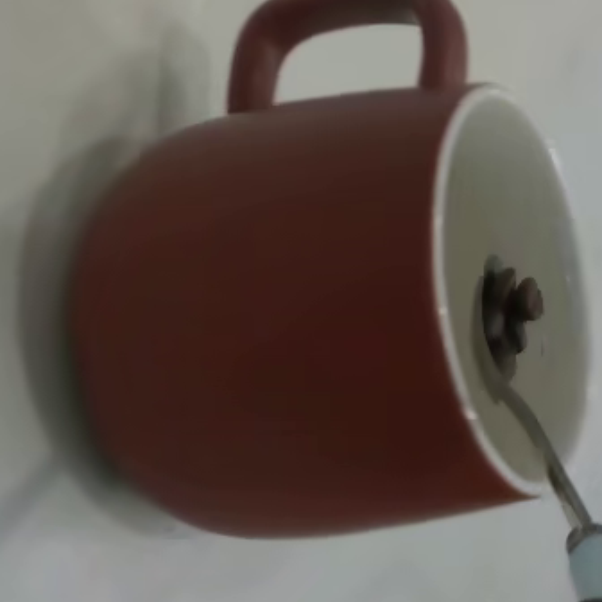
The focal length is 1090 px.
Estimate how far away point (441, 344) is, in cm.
18.7
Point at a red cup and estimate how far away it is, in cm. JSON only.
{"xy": [280, 266], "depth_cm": 19.9}
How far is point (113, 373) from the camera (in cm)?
22.4
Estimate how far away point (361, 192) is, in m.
0.20
